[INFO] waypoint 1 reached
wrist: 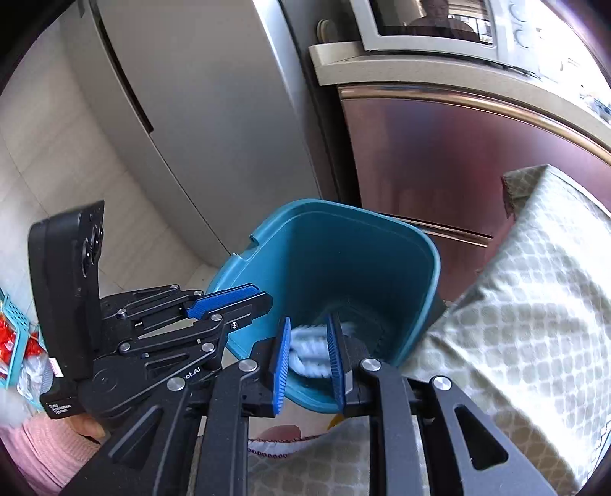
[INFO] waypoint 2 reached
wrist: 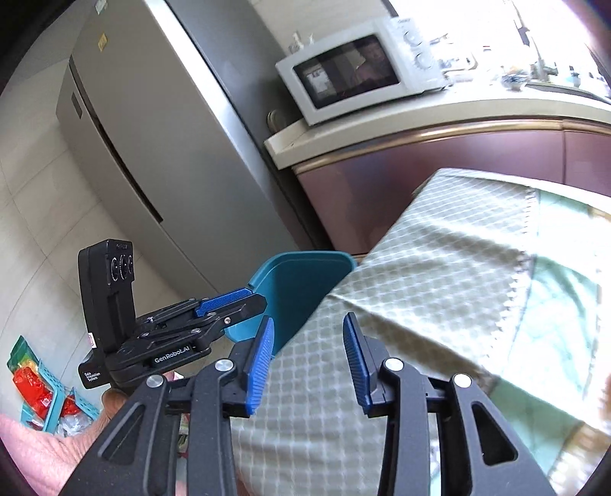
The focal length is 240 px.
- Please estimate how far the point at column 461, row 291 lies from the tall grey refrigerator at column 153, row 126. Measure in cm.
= 73.9
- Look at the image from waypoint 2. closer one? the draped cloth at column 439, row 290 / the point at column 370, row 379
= point at column 370, row 379
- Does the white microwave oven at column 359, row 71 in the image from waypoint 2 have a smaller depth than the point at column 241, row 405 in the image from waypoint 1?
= No.
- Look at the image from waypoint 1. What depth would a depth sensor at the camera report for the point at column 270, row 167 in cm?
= 46.3
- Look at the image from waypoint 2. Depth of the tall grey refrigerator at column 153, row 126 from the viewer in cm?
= 45.7
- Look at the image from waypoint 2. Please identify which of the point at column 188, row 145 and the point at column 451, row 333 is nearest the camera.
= point at column 451, row 333
